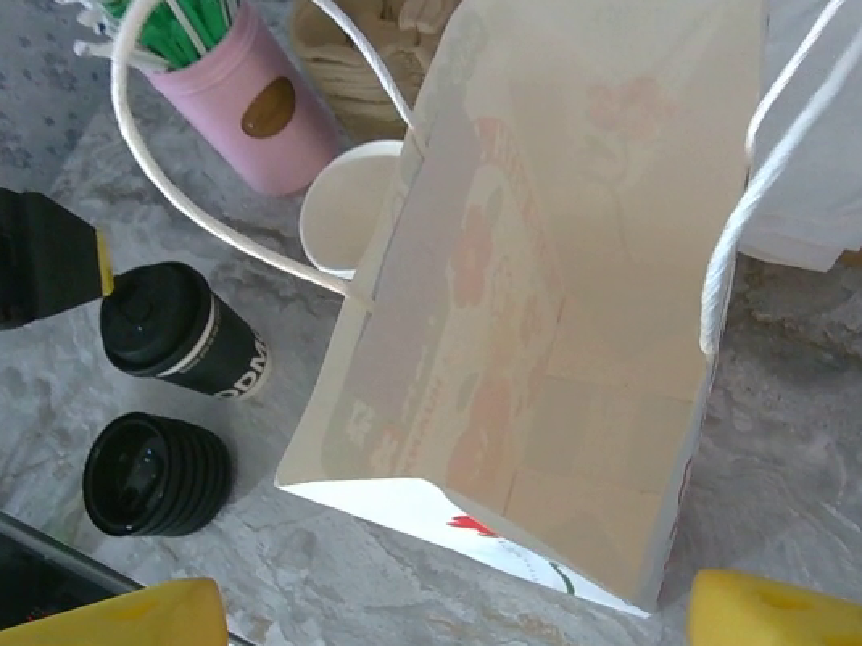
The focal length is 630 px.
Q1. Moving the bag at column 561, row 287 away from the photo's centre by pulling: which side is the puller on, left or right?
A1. right

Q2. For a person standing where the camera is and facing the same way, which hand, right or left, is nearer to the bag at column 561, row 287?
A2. right

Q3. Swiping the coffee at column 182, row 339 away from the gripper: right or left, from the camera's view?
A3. left

